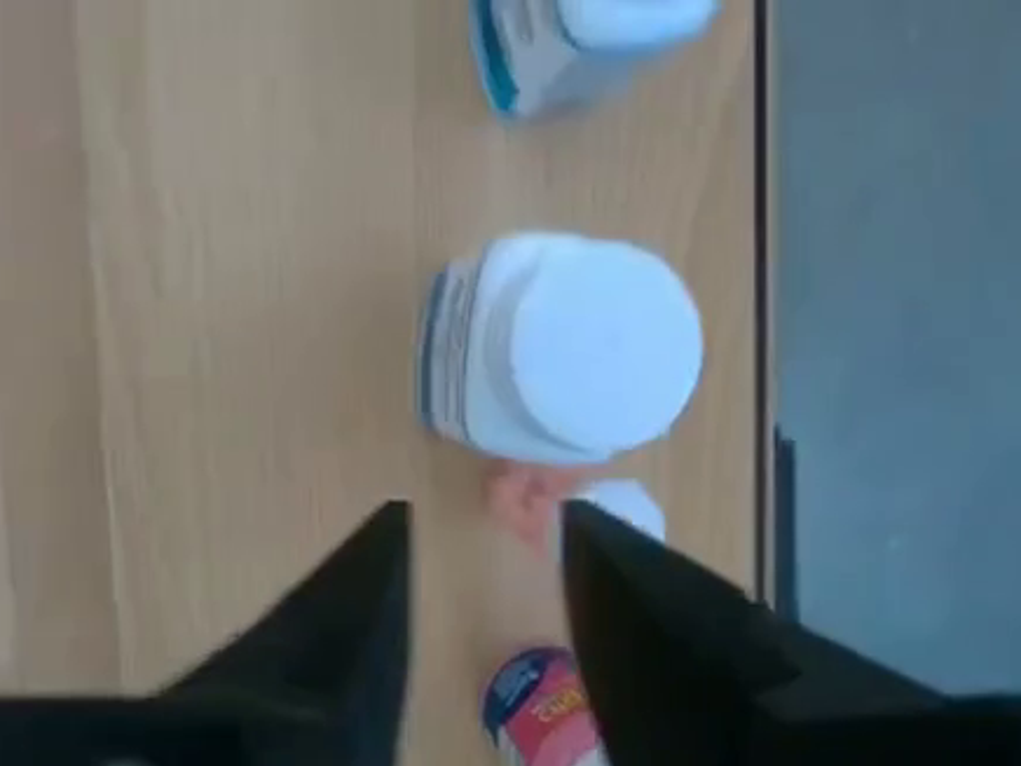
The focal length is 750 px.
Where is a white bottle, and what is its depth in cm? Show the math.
Pixel: (560, 343)
Opposite edges: (548, 462), (573, 236)
Size in the image = √((573 − 548)² + (462 − 236)²) = 227 px
Actual size ≈ 4.5 cm
Depth = focal length × actual size ÷ size in the image = 750 × 4.5 ÷ 227 = 14.9 cm
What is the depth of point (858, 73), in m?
1.246
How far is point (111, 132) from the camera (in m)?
0.194
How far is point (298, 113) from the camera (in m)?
0.203
